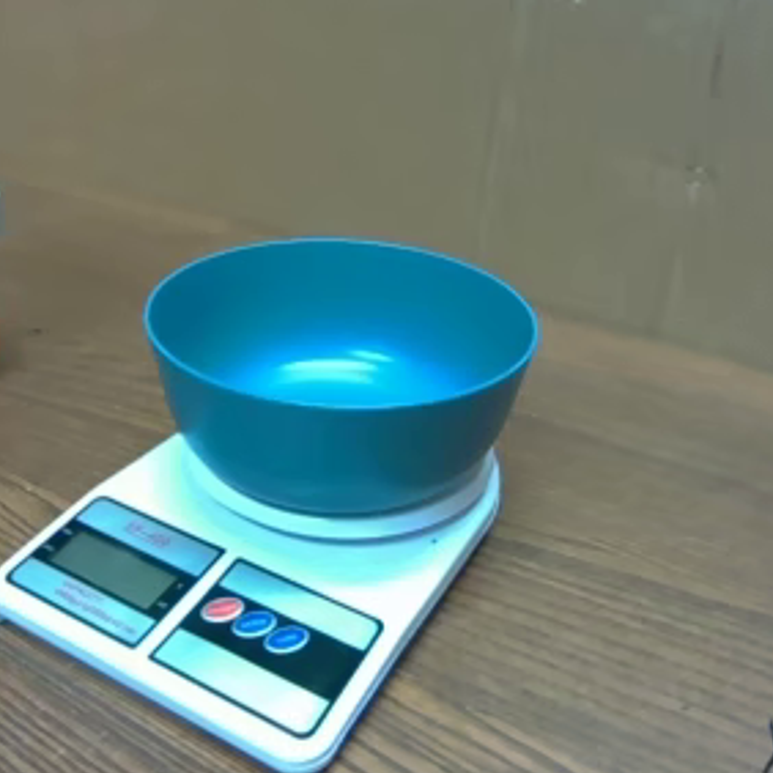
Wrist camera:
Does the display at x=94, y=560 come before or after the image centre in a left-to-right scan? before
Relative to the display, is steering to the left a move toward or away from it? toward
